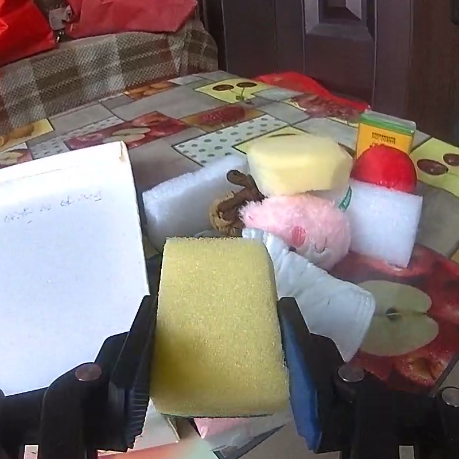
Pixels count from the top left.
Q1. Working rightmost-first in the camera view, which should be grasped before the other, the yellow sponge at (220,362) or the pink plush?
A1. the pink plush

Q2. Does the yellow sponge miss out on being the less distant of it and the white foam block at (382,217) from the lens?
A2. no

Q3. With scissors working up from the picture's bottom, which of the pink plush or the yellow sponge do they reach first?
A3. the yellow sponge

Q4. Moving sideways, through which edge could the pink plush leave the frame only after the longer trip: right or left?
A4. left

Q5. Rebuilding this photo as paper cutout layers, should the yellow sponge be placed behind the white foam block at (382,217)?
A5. no

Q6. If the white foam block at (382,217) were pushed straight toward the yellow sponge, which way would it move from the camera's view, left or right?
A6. left

